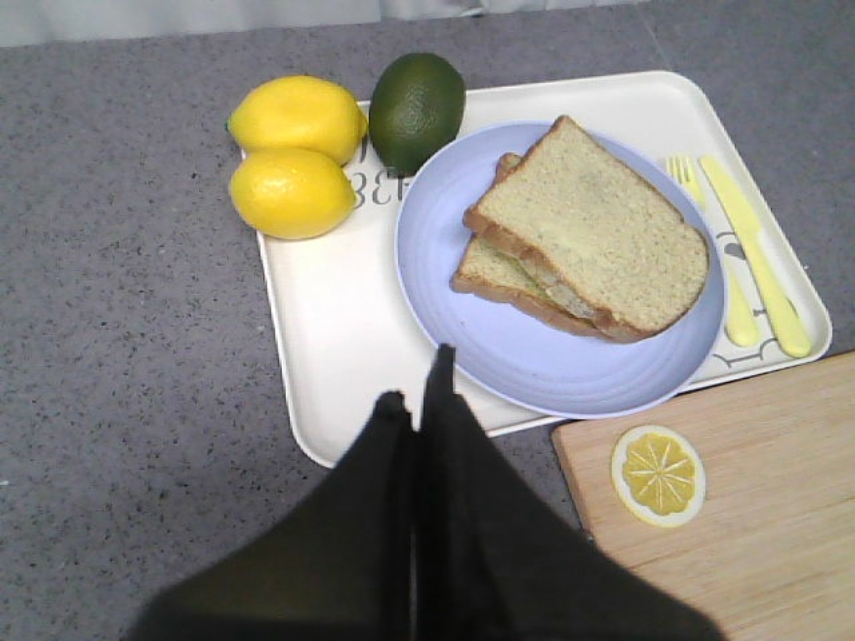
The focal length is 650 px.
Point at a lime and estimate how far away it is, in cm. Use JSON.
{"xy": [416, 108], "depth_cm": 43.5}
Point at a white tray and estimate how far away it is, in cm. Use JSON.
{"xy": [333, 333], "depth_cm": 41.8}
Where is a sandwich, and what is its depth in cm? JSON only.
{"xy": [583, 245], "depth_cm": 40.3}
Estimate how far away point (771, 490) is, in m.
0.397
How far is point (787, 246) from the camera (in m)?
0.487
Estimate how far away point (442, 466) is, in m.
0.097
